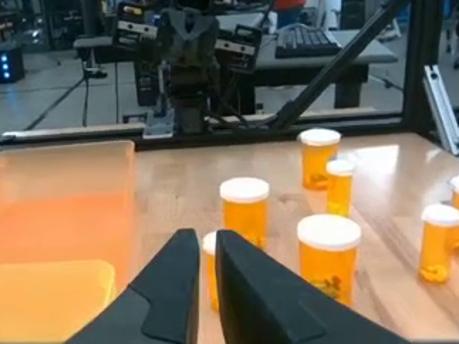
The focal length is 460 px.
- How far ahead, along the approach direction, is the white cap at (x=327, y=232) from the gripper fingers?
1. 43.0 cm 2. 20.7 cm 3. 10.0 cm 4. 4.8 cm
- 2
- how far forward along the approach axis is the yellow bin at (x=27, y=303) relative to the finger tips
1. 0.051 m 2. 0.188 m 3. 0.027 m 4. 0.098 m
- 2
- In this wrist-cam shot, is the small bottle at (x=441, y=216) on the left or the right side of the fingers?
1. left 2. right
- 2
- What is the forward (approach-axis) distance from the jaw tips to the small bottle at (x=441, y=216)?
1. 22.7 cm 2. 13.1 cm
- 1
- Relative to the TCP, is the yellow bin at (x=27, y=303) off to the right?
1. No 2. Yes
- 1
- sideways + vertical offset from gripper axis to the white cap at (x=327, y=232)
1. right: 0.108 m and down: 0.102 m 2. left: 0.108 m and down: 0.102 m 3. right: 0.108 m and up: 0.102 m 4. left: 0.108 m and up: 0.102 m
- 1
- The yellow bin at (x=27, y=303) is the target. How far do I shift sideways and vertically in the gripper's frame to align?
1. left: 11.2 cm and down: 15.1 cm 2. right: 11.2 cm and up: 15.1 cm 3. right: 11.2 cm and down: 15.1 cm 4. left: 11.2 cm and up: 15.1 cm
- 1
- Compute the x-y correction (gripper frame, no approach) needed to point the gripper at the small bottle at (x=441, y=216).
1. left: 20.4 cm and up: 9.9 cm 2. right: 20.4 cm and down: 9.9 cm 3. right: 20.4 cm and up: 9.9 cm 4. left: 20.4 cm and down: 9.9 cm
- 2
